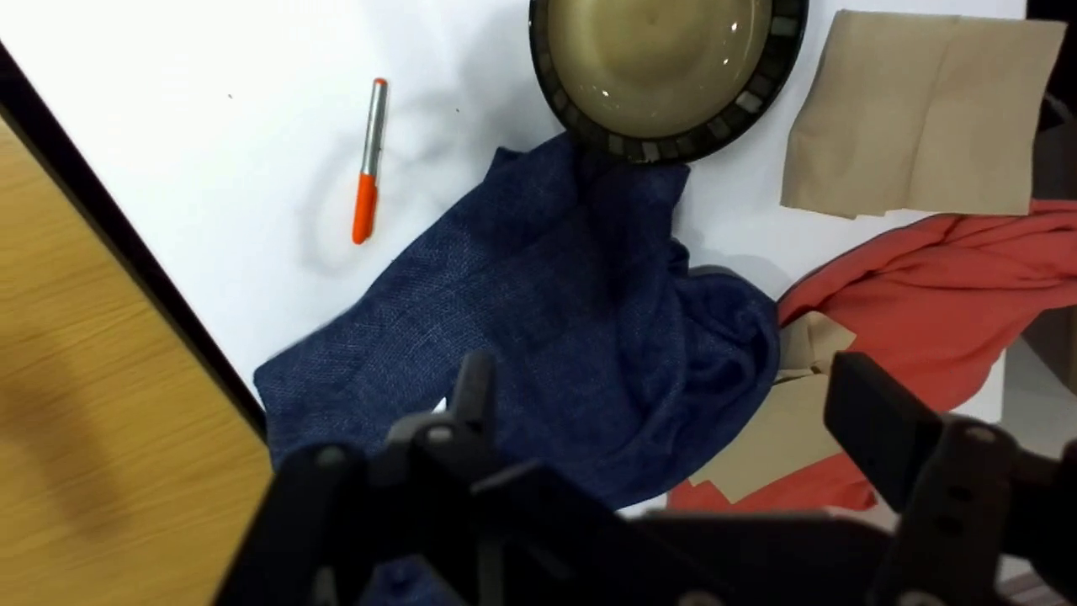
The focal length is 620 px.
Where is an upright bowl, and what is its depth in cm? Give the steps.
Pixel: (657, 72)
Opposite edges: (539, 82), (784, 82)
Apparent size = 784 - 539 = 245 px
Real size ≈ 18.9 cm
Distance from the camera = focal length × real size / apparent size = 620 × 18.9 / 245 = 47.8 cm
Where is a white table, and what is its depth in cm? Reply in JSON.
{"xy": [226, 194], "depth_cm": 50.1}
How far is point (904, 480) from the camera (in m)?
0.13
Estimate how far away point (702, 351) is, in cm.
57.5
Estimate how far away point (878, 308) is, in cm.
60.0
